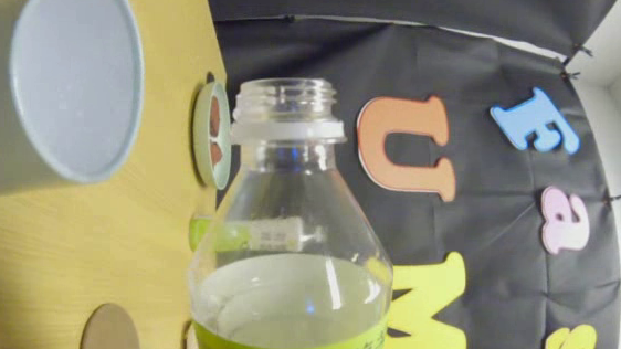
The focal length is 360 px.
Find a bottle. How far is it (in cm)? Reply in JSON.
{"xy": [290, 298], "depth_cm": 9.2}
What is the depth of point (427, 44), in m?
0.95
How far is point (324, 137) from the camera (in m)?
0.10
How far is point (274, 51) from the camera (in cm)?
89.2
